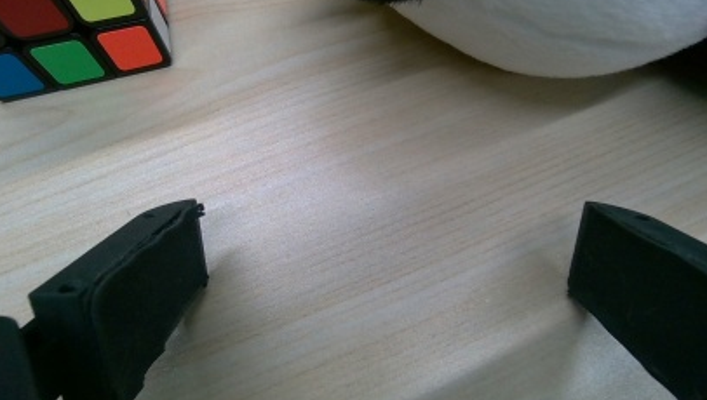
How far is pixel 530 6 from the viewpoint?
7.7 cm

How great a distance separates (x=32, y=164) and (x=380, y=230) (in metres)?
0.105

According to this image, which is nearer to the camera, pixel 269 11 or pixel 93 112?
pixel 93 112

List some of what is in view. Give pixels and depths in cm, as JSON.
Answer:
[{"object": "cube", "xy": [63, 32], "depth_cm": 10.7}]

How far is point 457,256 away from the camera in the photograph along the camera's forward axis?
0.099 meters

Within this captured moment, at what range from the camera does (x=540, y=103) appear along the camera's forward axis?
12.2 centimetres

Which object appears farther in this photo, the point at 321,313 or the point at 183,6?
the point at 183,6

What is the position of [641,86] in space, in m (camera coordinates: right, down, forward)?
(0.096, -0.038, 0.125)

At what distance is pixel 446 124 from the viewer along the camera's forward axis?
0.118 meters

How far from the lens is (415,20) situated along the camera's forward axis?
10.5 centimetres

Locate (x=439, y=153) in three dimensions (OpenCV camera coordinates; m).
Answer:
(0.026, -0.014, 0.113)

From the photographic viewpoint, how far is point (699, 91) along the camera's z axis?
4.87 inches

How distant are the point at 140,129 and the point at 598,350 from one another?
0.140 metres

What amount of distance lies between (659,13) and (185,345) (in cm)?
12.3

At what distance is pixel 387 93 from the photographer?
0.123 m

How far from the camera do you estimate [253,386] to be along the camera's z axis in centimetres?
8.6

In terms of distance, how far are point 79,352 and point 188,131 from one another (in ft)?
0.251

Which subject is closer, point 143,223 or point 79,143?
point 143,223
